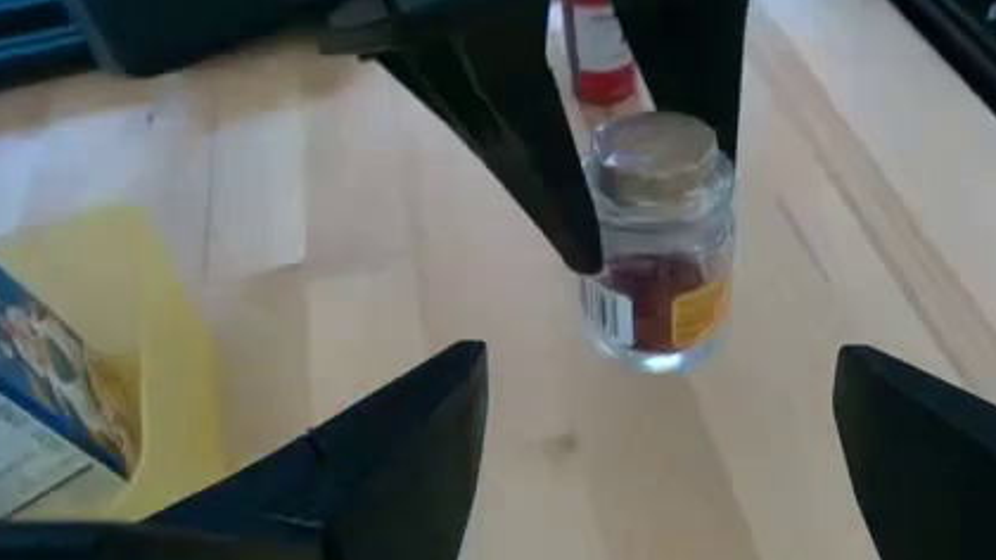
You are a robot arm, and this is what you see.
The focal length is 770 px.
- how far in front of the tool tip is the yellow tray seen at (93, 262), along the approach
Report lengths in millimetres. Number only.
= 161
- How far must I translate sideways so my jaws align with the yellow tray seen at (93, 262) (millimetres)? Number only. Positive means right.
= -191
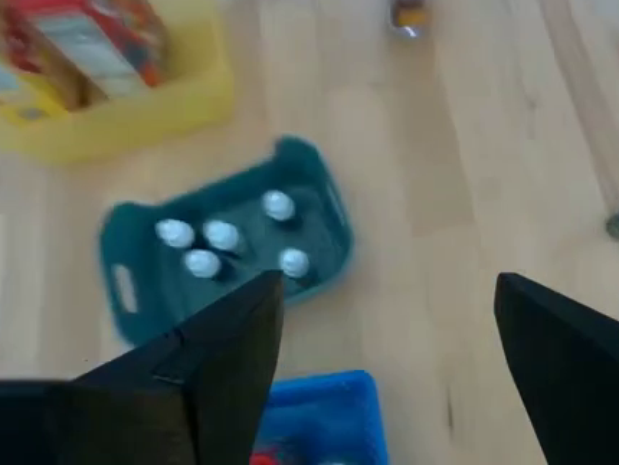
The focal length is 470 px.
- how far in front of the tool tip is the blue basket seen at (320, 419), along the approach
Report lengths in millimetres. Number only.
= 144
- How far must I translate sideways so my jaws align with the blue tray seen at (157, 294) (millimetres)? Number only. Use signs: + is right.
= -143
